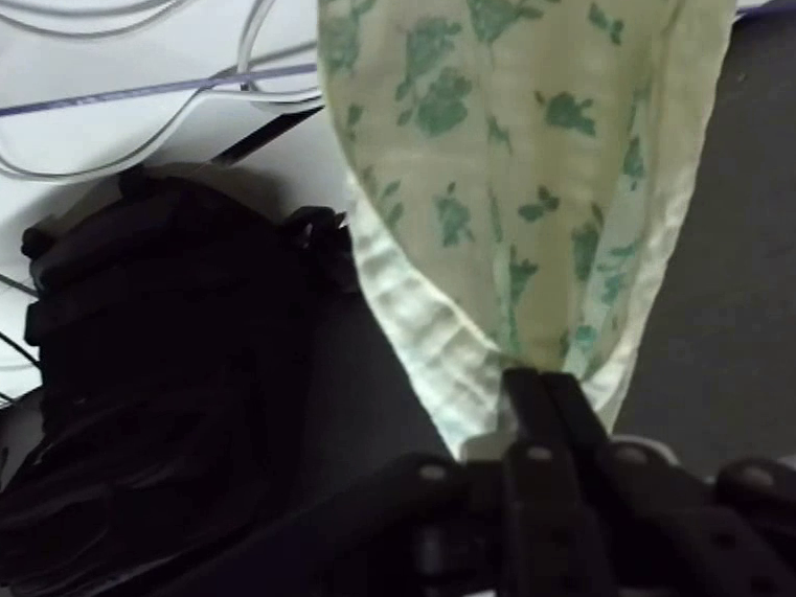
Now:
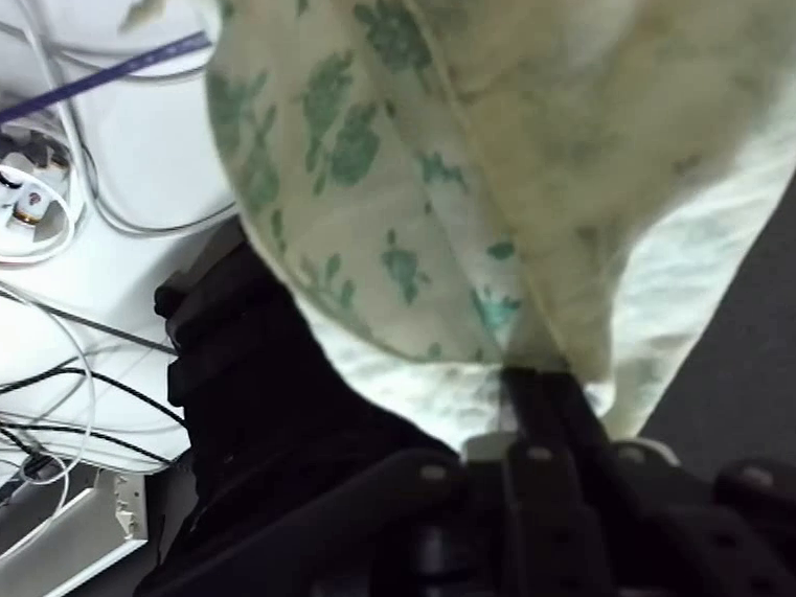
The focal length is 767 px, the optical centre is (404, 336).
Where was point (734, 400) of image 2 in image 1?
hidden
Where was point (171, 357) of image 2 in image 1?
[31, 297]
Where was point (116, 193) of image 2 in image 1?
[0, 133]
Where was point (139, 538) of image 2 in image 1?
out of view
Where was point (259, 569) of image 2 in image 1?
on the gripper
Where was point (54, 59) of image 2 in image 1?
out of view
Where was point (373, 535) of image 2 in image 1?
on the gripper
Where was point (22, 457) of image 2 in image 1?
out of view
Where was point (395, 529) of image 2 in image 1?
on the gripper
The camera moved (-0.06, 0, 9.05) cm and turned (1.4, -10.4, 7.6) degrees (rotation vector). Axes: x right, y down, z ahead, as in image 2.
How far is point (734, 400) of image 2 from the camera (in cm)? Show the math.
Same point in image 1: hidden, so can't triangulate
Depth ~ 54.9 cm
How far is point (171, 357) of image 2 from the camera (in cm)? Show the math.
Same point in image 1: (31, 297)
Lens distortion: small
Without the rotation = (31, 297) rotated by (-1.4, 10.4, -7.6) degrees = (190, 355)
Shift in x = 190 - 171 = 19 px
Pixels from centre = 190 - 404 = -214 px
Depth = (focal length * move right - pixels from centre * move ahead) / shift = (767 * (-0.06) - (-214) * 9.05) / 19 = (-46.02 - (-1936.7)) / 19 = 1890.68 / 19 = 99.5 cm
